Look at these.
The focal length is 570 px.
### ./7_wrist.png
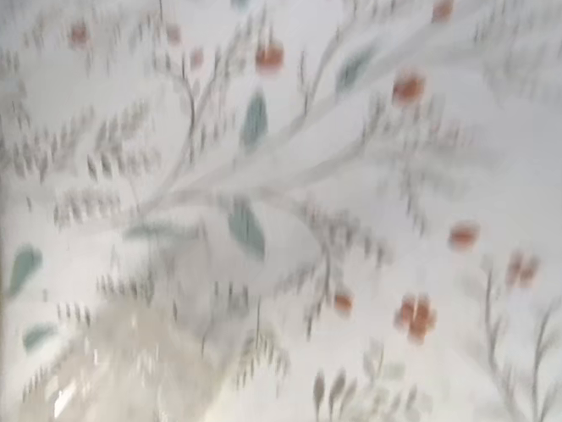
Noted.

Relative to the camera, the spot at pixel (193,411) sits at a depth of 252 mm.
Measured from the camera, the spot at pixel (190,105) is 317 mm away.
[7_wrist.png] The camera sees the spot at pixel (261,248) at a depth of 278 mm.
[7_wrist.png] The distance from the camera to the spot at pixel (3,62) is 363 mm.
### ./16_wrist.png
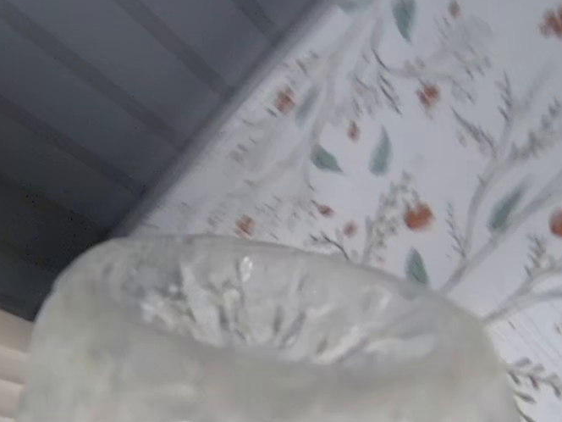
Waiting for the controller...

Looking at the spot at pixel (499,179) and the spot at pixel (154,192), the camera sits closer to the spot at pixel (499,179).
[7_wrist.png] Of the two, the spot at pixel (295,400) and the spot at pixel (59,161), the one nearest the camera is the spot at pixel (295,400).
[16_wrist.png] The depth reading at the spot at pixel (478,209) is 325 mm.
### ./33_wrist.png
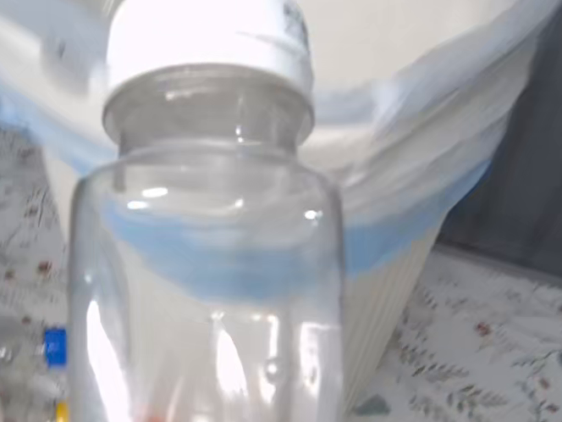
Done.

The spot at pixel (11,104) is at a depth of 248 mm.
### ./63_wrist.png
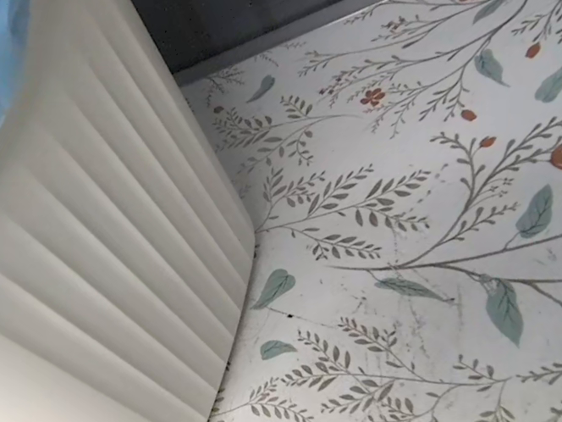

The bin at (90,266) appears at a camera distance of 214 mm.
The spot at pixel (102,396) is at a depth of 227 mm.
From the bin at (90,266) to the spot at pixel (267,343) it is 152 mm.
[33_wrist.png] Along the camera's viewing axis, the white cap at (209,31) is 81 mm out.
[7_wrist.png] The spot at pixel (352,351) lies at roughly 250 mm from the camera.
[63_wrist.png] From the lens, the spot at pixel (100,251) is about 219 mm away.
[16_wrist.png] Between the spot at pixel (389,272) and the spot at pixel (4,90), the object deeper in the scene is the spot at pixel (4,90).
